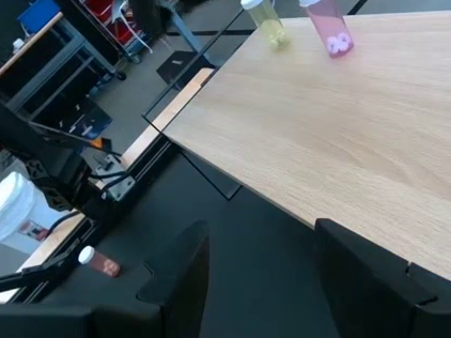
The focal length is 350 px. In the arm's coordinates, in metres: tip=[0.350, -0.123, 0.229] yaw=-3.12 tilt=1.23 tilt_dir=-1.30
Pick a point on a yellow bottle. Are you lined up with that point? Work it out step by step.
Yellow bottle: pixel (261, 13)
Where the gripper would land if lowered straight down: (363, 327)
Error right in the picture ≈ -0.004 m
Error up in the picture ≈ 0.295 m
Picture right, in the arm's axes = (cos(yaw), sin(yaw)) = (cos(-3.12), sin(-3.12)) = (-1.000, -0.022)
Picture up, in the arm's axes = (-sin(yaw), cos(yaw)) = (0.022, -1.000)
Move = error right × picture right + error up × picture up = -0.004 × (-1.000, -0.022) + 0.295 × (0.022, -1.000) = (0.010, -0.295) m
Goal = tip + move = (0.350, -0.123) + (0.010, -0.295) = (0.360, -0.418) m
Length of the move = √(0.010² + (-0.295)²) = 0.295 m
Lined up (within 0.02 m)? 0.295 ≥ 0.02, so no
